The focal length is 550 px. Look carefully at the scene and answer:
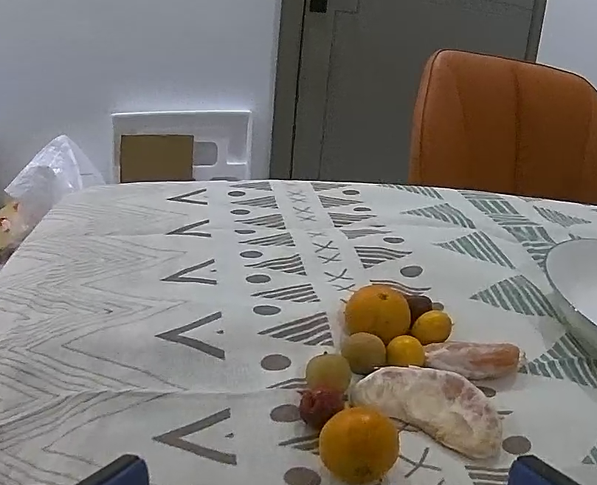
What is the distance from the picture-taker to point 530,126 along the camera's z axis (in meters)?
0.923

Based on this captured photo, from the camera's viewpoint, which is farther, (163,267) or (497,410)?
(163,267)

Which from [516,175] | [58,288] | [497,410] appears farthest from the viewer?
[516,175]

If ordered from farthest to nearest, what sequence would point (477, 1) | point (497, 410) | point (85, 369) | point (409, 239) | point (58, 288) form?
point (477, 1) > point (409, 239) > point (58, 288) > point (85, 369) > point (497, 410)

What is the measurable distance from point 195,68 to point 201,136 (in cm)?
23.0

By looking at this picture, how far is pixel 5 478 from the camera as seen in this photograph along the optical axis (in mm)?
233

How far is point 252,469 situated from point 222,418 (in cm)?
4.1

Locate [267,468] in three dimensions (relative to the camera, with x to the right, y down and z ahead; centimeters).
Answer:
(-1.7, 11.3, 25.9)

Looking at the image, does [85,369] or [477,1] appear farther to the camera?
[477,1]

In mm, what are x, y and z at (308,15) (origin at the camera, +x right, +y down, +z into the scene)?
(25, -738, 1675)

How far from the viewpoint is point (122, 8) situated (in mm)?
1597

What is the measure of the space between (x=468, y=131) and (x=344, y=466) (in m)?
0.733

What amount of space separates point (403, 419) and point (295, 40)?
1.605 m

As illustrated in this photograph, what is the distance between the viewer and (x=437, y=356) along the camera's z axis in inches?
13.11

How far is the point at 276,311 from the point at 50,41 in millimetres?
1638

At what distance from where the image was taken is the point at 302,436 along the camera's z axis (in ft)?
0.921

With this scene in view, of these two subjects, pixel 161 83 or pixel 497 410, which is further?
pixel 161 83

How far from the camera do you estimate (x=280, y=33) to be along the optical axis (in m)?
1.691

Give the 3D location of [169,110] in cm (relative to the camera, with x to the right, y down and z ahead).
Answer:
(-42.7, -44.6, 176.0)

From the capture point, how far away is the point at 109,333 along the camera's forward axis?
34.8 cm

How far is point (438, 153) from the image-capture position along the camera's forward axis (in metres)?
0.821

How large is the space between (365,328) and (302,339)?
0.042m

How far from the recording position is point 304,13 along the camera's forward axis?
5.475 feet
